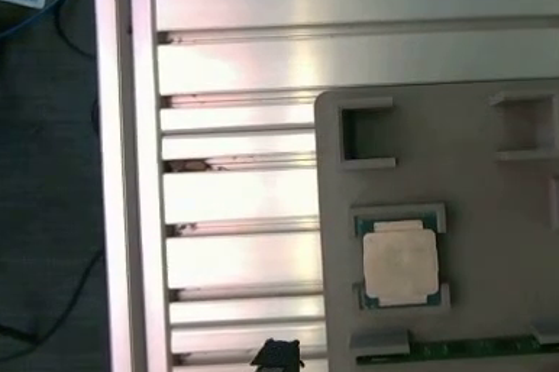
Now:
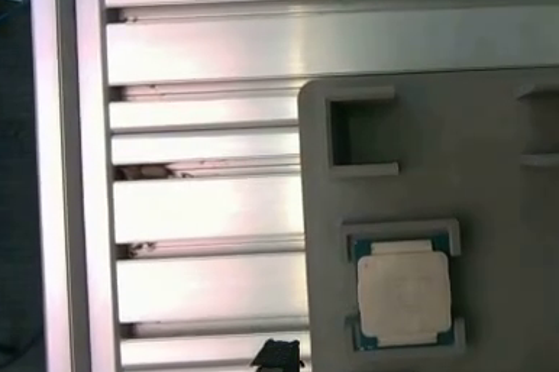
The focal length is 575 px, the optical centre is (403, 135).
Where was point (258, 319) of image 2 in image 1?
[281, 286]
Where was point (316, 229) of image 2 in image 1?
[329, 211]
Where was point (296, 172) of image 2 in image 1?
[312, 166]
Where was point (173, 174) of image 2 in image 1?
[210, 167]
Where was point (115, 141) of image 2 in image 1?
[164, 140]
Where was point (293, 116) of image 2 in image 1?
[310, 120]
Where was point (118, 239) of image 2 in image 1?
[167, 220]
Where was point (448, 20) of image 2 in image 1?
[436, 42]
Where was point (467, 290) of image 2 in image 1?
[451, 261]
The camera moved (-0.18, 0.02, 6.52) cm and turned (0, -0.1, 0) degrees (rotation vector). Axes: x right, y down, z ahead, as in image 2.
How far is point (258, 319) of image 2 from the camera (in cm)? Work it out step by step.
Match in image 1: (281, 286)
Lens distortion: small
With the camera's turn undone = (281, 286) rotated by (0, 0.1, 0) degrees = (282, 286)
Parallax in y = 286 - 319 = -33 px
Pixels from centre = 286 - 135 = 151 px
Depth = (focal length * move down - pixels from centre * move ahead) / parallax = (575 * 0.02 - 151 * 6.52) / (-33) = (11.5 - 984.52) / (-33) = -973.02 / (-33) = 29.5 cm
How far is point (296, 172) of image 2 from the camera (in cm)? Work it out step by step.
Match in image 1: (312, 166)
Lens distortion: small
With the camera's turn undone = (312, 166) rotated by (0, 0.1, 0) degrees = (313, 166)
Parallax in x = 313 - 296 = 17 px
Pixels from centre = 313 - 403 = -90 px
Depth = (focal length * move right - pixels from centre * move ahead) / parallax = (575 * (-0.18) - (-90) * 6.52) / 17 = (-103.5 - (-586.8)) / 17 = 483.3 / 17 = 28.4 cm
